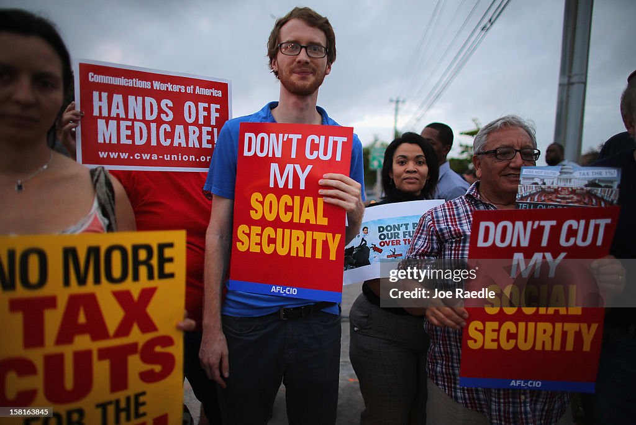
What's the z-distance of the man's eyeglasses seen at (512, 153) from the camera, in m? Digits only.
1.107
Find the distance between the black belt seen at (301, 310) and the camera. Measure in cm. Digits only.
108.1
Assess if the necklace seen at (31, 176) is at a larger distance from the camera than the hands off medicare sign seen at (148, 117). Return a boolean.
False
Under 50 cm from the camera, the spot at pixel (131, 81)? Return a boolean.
False
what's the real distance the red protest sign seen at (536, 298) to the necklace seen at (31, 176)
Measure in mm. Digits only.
1144
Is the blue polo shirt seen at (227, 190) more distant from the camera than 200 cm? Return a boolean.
False
